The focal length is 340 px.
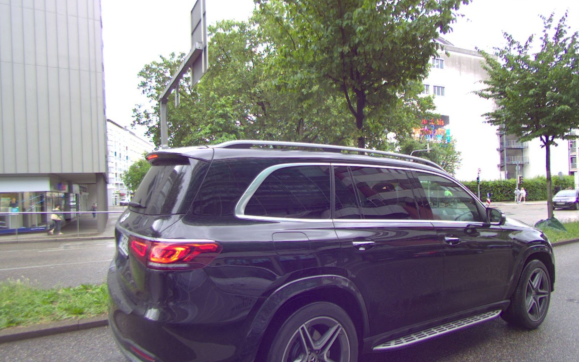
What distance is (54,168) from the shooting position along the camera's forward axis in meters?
19.5

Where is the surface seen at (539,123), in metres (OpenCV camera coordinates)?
(8.18, -1.81, 11.53)

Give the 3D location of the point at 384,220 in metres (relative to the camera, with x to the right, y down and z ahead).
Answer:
(0.79, 0.32, 2.86)

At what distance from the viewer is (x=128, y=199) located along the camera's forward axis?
253 centimetres

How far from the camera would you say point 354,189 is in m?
2.65

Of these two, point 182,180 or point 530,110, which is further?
point 530,110

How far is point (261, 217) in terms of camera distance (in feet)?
7.41

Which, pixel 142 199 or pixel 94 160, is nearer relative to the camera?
pixel 142 199

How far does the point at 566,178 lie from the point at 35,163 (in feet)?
197

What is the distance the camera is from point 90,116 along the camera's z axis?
2047 centimetres

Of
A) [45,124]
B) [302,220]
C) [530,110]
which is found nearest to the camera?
[302,220]

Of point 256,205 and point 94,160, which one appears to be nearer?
point 256,205

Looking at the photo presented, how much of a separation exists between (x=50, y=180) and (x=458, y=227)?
78.1ft

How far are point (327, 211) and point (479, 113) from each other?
13217 millimetres

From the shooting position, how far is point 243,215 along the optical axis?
2231mm

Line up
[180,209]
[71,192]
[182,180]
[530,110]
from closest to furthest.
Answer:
1. [180,209]
2. [182,180]
3. [530,110]
4. [71,192]

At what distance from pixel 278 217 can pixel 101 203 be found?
22.4 meters

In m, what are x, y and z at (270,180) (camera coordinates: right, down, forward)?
(-0.13, 0.00, 2.27)

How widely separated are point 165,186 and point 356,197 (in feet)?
4.57

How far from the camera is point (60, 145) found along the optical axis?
1972 centimetres

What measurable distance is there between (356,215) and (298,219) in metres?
0.62

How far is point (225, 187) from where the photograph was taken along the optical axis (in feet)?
7.18

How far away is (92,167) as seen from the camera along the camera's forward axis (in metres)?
20.5
